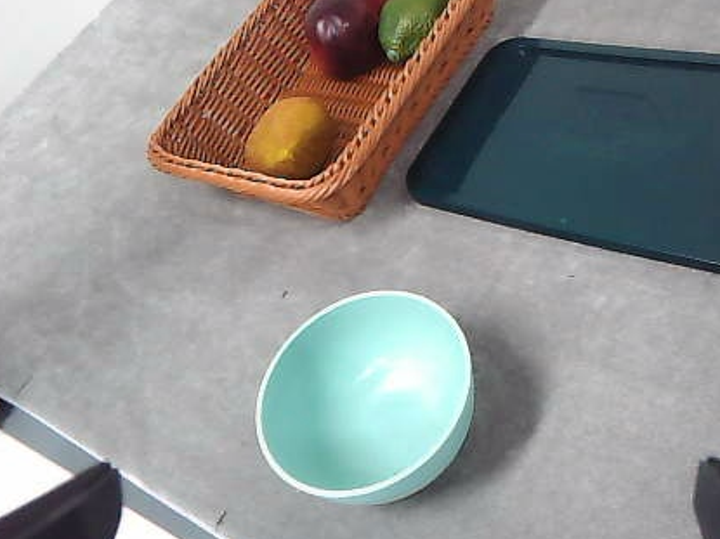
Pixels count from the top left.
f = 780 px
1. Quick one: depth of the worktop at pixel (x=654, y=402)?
~395 millimetres
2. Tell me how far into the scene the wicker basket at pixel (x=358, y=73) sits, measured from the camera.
~634 millimetres
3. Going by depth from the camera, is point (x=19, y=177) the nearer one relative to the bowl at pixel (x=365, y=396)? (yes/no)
no
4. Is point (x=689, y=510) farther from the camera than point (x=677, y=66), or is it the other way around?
point (x=677, y=66)
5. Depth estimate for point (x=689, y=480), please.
~365 millimetres
